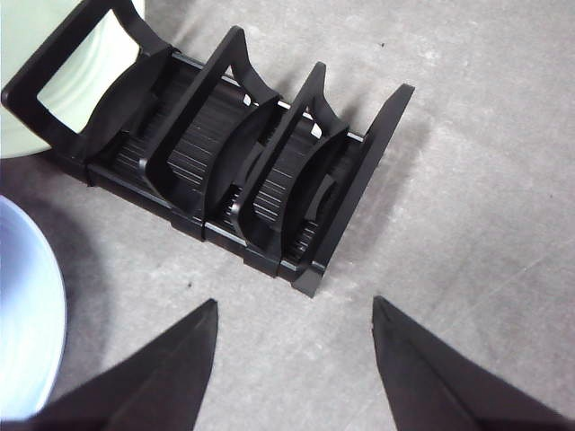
**What distance is there between pixel column 444, row 59 and the desk located at column 467, row 162? No need to be exact.**
4 inches

**How far into the scene is pixel column 449, row 368, counting from the camera? No need to be exact.**
3 inches

**How big is the depth gap between the desk located at column 467, row 162 and pixel column 68, row 414? No need to be exact.**
9 inches

